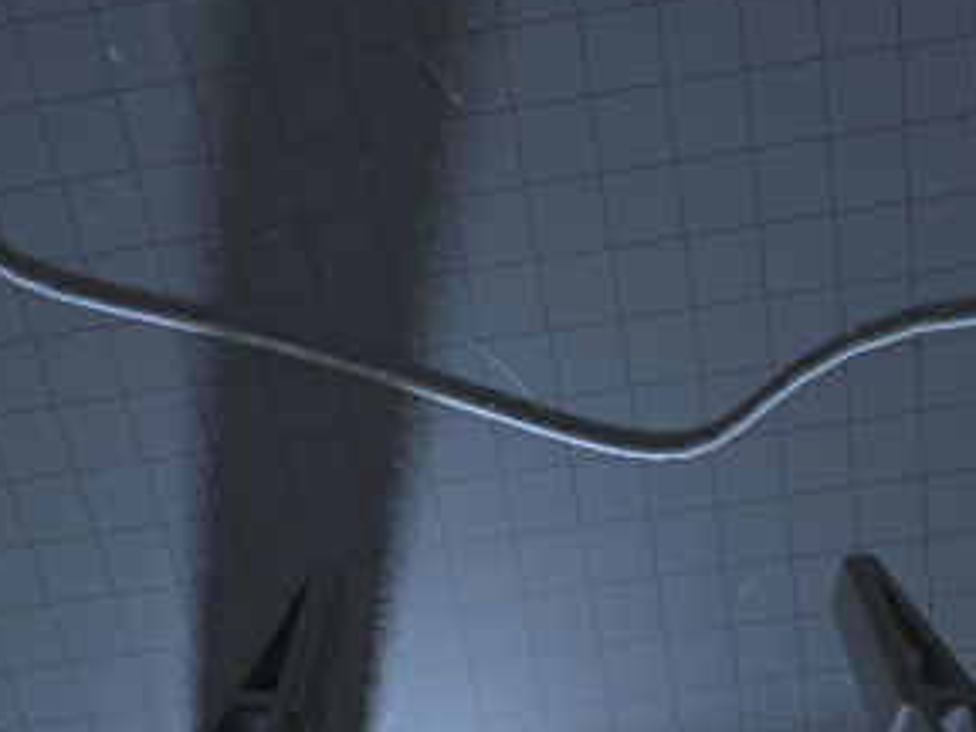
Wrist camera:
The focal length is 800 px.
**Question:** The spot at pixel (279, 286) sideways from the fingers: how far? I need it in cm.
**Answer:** 9.7 left

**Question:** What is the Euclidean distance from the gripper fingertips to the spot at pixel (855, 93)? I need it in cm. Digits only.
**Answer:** 19.4

